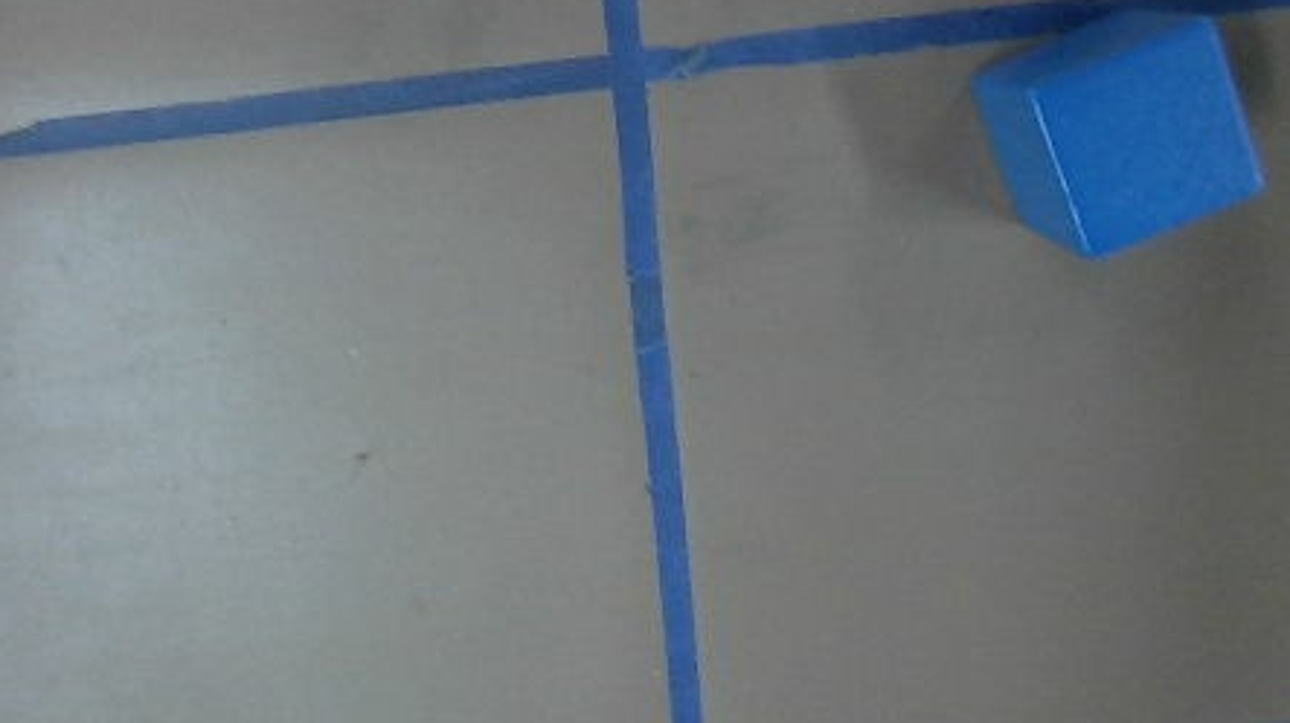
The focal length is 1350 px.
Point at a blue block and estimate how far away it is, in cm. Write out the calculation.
Location: (1122, 140)
Opposite edges: (1006, 174), (1234, 87)
Apparent size = sqrt((1234 - 1006)^2 + (174 - 87)^2) = 244 px
Physical size: about 6.3 cm
Depth = focal length * physical size / apparent size = 1350 * 6.3 / 244 = 34.9 cm
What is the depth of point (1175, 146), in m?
0.347
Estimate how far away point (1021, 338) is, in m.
0.415
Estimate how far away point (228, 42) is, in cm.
39.5
